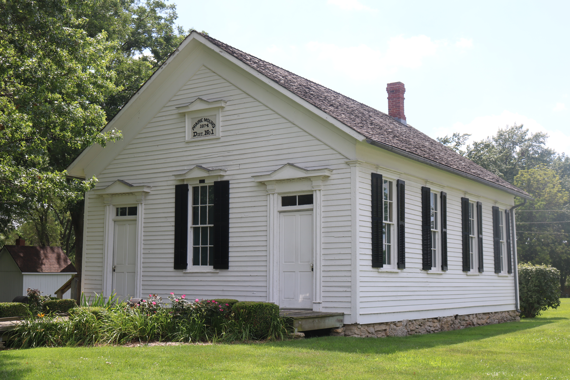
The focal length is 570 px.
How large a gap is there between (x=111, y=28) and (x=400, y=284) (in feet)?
47.6

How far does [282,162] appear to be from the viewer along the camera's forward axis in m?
12.4

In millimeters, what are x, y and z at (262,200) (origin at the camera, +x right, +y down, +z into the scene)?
(-496, 226, 12500)

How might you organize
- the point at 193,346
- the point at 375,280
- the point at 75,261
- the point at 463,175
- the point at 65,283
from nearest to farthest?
the point at 193,346
the point at 375,280
the point at 463,175
the point at 65,283
the point at 75,261

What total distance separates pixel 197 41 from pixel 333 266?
21.3 feet

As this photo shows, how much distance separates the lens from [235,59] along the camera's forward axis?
42.6 feet

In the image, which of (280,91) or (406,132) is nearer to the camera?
(280,91)

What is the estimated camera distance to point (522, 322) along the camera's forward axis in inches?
691

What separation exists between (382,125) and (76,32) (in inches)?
309

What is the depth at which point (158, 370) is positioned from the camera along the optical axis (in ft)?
23.8

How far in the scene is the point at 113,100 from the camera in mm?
21547

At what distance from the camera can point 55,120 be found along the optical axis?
12.7 meters

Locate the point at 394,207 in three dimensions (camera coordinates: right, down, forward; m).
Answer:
(2.44, 0.38, 12.58)

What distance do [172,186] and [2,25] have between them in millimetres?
5051

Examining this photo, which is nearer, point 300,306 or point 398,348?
point 398,348

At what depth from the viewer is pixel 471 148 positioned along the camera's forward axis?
157 ft

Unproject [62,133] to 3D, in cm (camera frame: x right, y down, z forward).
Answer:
(-514, -132, 1308)

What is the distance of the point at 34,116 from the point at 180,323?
5.54 meters

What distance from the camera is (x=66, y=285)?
15.5 m

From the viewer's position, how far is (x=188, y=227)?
13508mm

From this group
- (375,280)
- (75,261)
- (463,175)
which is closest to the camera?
(375,280)

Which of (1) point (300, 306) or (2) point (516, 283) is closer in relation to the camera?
(1) point (300, 306)

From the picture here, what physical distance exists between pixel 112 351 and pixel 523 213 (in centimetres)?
5068
